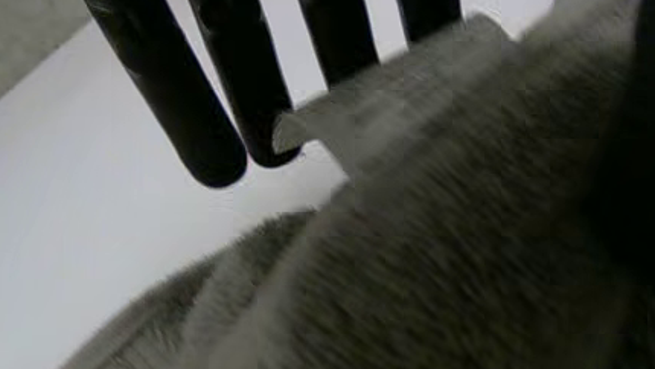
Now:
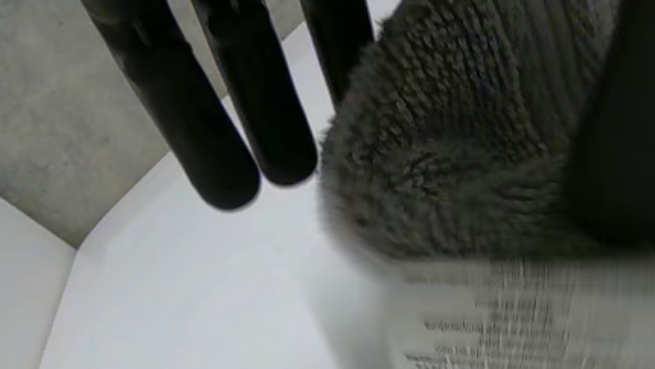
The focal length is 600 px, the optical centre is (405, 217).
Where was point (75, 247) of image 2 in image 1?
out of view
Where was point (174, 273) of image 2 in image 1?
out of view
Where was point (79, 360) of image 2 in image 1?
out of view
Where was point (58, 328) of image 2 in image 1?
out of view
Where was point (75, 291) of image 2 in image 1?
out of view
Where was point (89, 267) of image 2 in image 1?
out of view
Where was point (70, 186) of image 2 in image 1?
out of view
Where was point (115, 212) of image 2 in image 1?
out of view
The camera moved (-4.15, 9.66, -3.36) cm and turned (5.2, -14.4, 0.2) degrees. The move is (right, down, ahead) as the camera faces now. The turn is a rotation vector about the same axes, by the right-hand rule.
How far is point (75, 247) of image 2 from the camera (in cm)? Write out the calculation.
Match in image 1: out of view, so can't triangulate
Estimated depth ≈ 66.5 cm
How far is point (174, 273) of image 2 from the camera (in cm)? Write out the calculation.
Match in image 1: out of view, so can't triangulate
Estimated depth ≈ 39.9 cm
